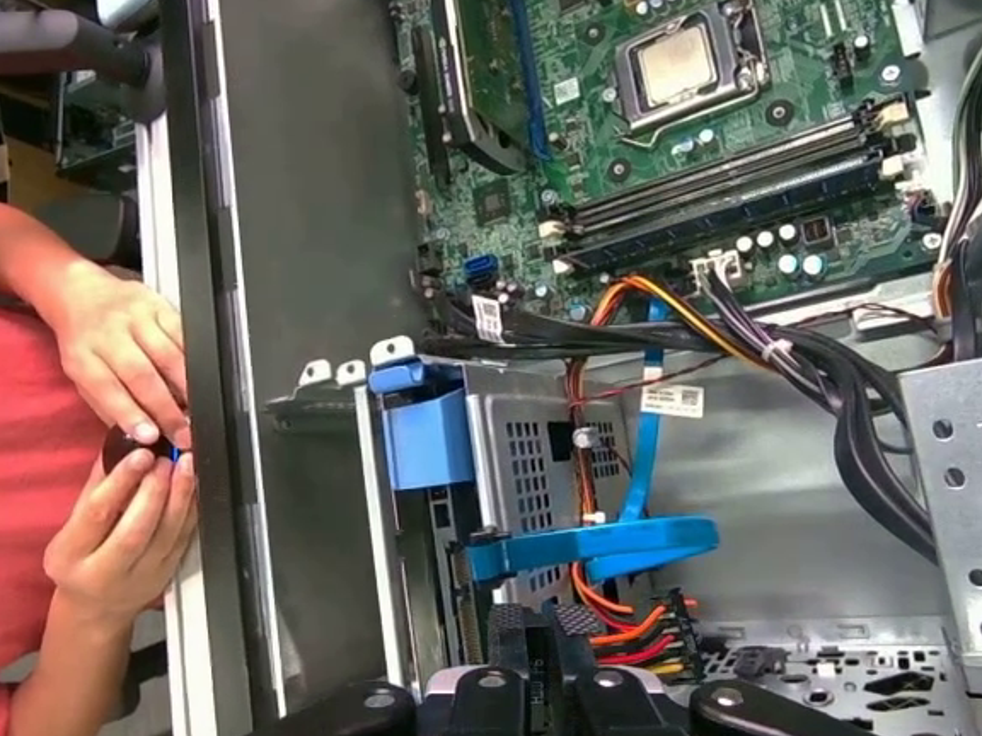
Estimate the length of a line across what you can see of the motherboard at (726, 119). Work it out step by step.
Physical size ≈ 25.5 cm
Endpoints: (415, 145), (912, 105)
Size in pixels = √((912 − 415)² + (145 − 105)²) = 499 px
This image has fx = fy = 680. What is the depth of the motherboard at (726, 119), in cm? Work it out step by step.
Depth = focal length × physical size / size in pixels = 680 × 25.5 / 499 = 34.7 cm
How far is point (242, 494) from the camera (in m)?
0.24
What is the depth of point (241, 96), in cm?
26.8
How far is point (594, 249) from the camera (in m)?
0.31
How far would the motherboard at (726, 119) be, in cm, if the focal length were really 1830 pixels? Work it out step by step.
Depth = focal length × physical size / size in pixels = 1830 × 25.5 / 499 = 93.5 cm
